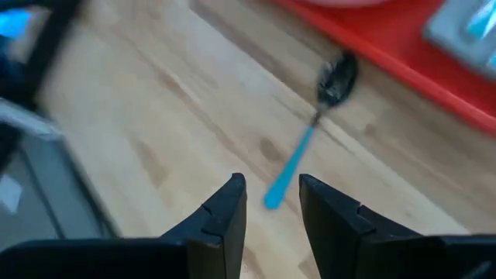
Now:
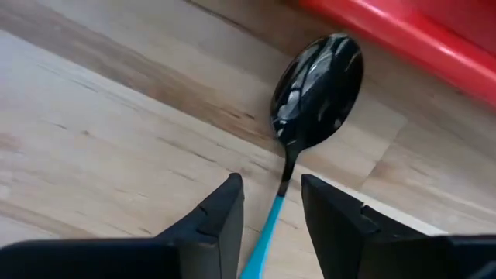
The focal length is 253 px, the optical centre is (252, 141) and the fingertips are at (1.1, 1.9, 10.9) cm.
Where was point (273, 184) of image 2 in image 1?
[308, 123]
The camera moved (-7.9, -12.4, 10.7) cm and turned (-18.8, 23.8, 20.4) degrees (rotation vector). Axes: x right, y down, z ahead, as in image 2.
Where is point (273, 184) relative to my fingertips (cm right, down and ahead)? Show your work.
Same point in image 1: (308, 123)
Lens distortion: small
Corrected for the turn = (308, 123) rotated by (18.8, -23.8, -20.4) degrees = (176, 34)
Disparity in y = 34 − 184 = -150 px
Pixels from centre = 34 − 141 = -107 px
Depth = (focal length × move down − pixels from centre × move ahead) ÷ disparity = (253 × (-12.4) − (-107) × 10.7) ÷ (-150) = (-3137.2 − (-1144.9)) ÷ (-150) = -1992.3 ÷ (-150) = 13.3 cm
Right of the camera = (x − centre x) × depth ÷ focal length = (273 − 252) × 13.3 ÷ 253 = 1.1 cm
Down from the camera = (y − centre y) × depth ÷ focal length = (184 − 141) × 13.3 ÷ 253 = 2.3 cm
Offset = (right, down, depth) − fingertips = (1.1, 2.3, 13.3) − (1.1, 1.9, 10.9) = (0.0, 0.4, 2.4) cm
Between the fingers? no
